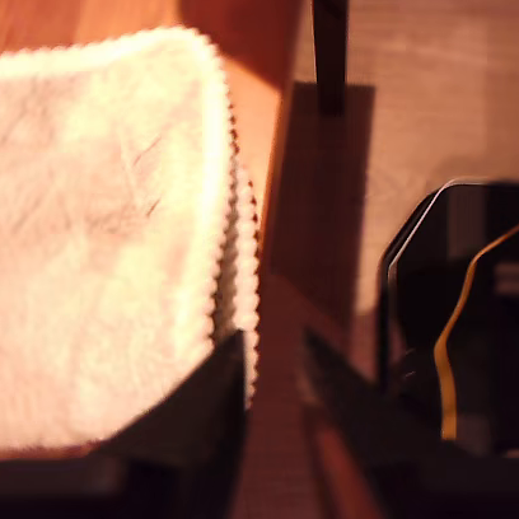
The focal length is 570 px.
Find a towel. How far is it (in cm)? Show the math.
Location: (28, 253)
Endpoints: (36, 51), (36, 447)
Size in the image = 447 - 51 = 396 px
Actual size ≈ 14.5 cm
Depth = focal length · actual size / size in the image = 570 · 14.5 / 396 = 20.9 cm
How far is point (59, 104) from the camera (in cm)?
21.7
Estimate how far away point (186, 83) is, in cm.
20.5
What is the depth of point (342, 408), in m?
0.09
